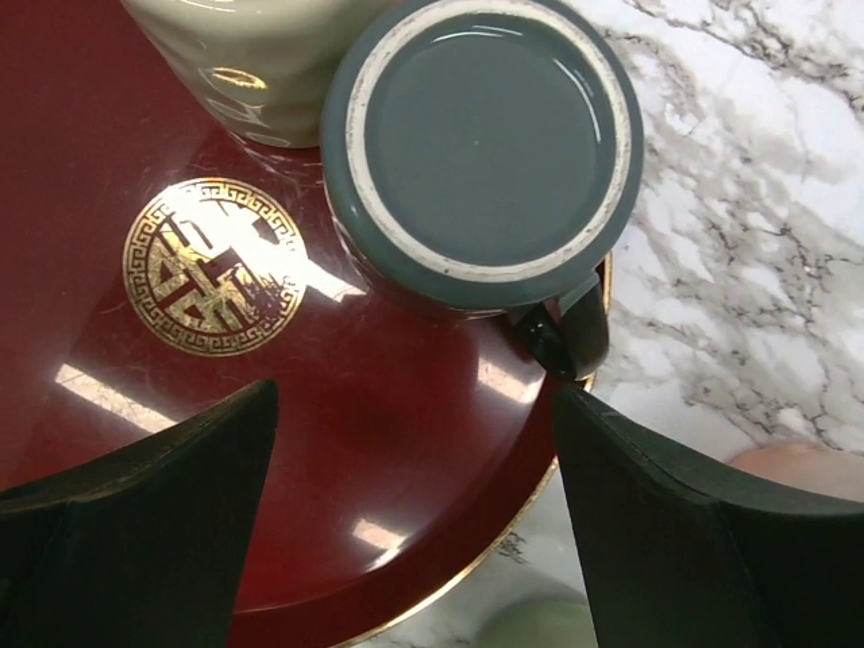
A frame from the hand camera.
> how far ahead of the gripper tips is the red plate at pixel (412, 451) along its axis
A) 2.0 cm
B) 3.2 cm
A) 2.0 cm
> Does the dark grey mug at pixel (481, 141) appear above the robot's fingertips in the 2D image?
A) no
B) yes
B) yes
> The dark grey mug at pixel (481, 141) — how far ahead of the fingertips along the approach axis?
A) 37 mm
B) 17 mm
A) 37 mm
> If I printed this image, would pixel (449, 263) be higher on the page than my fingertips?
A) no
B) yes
B) yes
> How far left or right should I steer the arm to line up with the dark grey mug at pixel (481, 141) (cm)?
1.8 cm right
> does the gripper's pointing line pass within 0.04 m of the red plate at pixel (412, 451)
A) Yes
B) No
B) No
